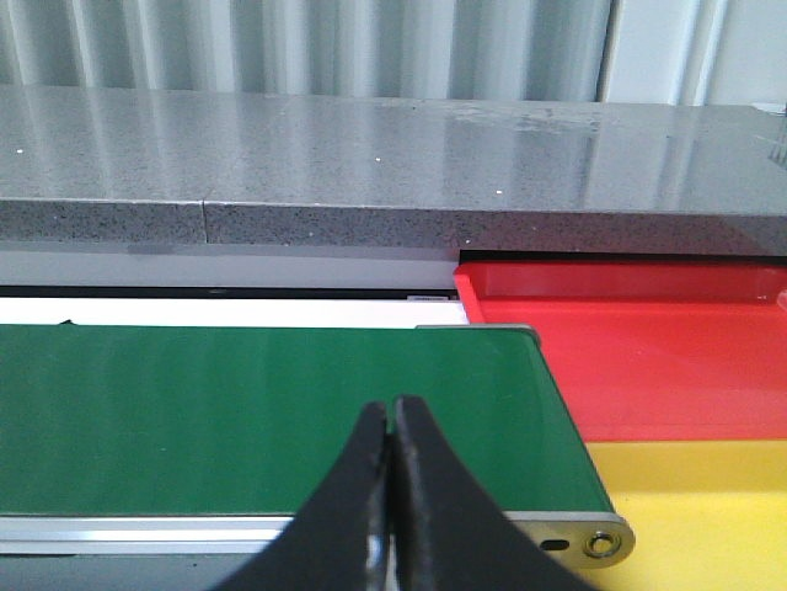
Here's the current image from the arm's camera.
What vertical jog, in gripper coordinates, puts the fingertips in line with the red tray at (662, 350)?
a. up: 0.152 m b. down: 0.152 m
b

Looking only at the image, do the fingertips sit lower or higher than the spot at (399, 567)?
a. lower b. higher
b

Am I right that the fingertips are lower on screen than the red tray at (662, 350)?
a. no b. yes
b

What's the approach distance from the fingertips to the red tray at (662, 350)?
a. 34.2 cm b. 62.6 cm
a

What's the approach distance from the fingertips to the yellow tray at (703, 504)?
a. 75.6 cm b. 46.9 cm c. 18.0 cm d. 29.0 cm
c

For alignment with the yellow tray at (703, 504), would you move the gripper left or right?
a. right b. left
a

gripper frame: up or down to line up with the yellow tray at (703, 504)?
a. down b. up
a

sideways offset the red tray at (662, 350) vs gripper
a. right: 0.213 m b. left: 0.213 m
a

